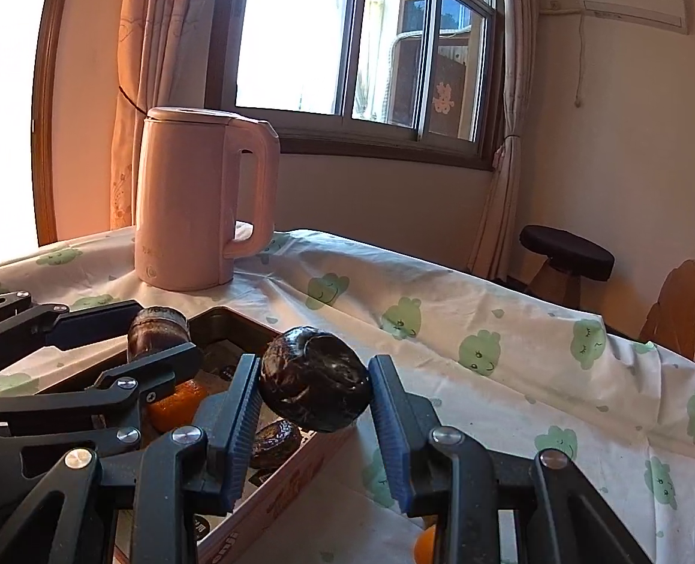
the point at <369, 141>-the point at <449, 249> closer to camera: the point at <369, 141>
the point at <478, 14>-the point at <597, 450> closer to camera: the point at <597, 450>
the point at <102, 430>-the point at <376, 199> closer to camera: the point at <102, 430>
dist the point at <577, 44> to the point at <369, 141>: 1.8 m
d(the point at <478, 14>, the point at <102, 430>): 2.5 m
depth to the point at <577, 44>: 1.7 m
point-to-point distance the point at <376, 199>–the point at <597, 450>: 1.5 m
